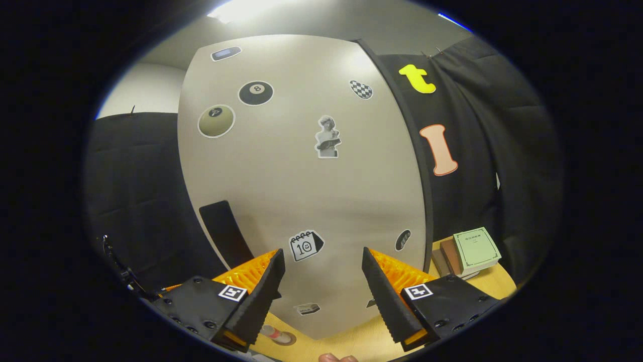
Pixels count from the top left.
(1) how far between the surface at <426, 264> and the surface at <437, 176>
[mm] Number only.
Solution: 586
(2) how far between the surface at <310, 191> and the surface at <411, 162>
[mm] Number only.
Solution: 205
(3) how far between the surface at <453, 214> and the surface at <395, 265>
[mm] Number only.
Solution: 903
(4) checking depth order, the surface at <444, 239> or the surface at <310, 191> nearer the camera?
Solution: surface at <310, 191>
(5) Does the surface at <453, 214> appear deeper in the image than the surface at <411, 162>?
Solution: yes
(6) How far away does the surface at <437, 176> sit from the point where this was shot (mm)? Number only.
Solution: 691
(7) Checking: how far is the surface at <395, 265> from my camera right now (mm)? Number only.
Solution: 103
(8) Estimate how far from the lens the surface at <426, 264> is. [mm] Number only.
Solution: 307
